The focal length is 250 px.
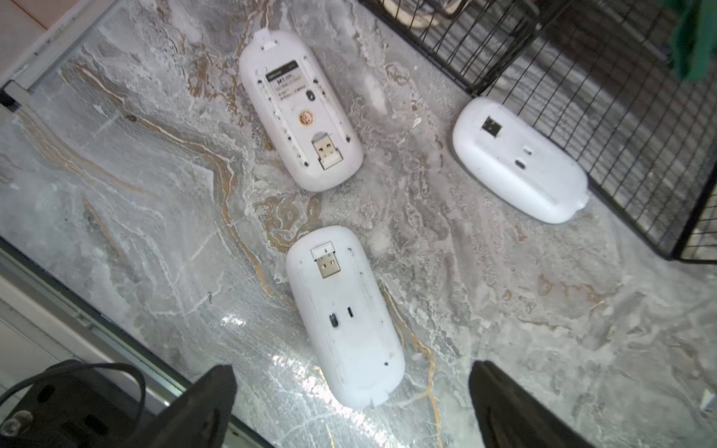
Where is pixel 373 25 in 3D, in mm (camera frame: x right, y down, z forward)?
(18, -155, 205)

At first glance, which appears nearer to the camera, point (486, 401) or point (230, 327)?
point (486, 401)

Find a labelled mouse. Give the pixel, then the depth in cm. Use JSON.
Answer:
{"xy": [301, 108], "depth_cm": 16.7}

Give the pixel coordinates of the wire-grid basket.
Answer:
(582, 77)

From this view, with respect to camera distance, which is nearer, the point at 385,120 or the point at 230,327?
the point at 230,327

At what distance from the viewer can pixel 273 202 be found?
0.605ft

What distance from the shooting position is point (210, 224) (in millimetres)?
178

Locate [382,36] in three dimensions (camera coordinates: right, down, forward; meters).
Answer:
(0.025, -0.147, 0.205)

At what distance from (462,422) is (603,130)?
0.836 ft

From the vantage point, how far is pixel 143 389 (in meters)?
0.162

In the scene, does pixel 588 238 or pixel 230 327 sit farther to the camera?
pixel 588 238

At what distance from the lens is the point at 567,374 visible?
0.641 feet

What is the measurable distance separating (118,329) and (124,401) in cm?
4.4

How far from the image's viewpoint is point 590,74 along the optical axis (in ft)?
0.723

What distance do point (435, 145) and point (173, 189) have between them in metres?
0.199

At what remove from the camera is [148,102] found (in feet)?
0.596

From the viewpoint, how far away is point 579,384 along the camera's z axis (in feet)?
0.641

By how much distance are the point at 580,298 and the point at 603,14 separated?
0.240 m

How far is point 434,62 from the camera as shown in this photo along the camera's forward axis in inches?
8.16
